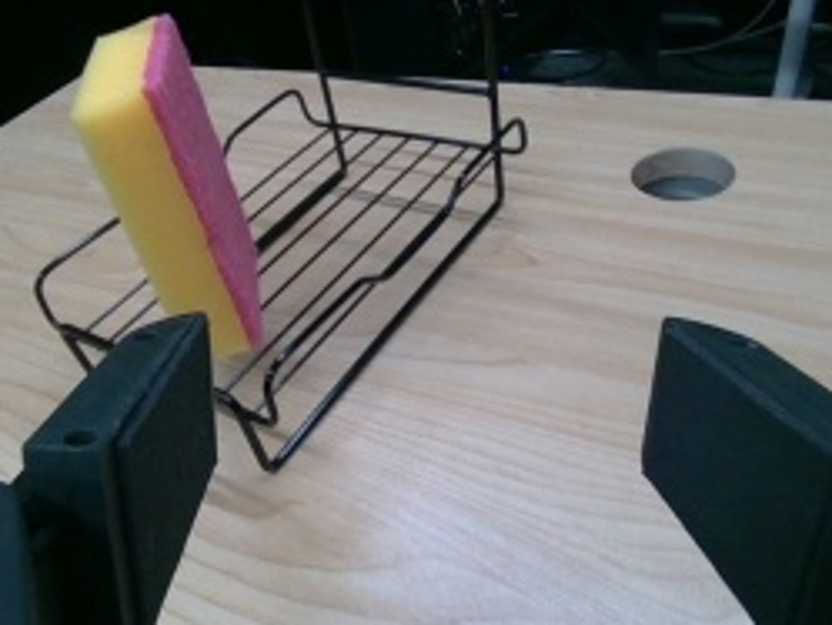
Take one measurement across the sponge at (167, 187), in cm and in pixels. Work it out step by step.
True size ≈ 12.2 cm
Endpoints: (110, 33), (230, 356)
Apparent size = √((230 − 110)² + (356 − 33)²) = 345 px
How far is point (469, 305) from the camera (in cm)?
33.2
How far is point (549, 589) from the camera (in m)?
0.228
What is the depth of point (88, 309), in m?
0.396
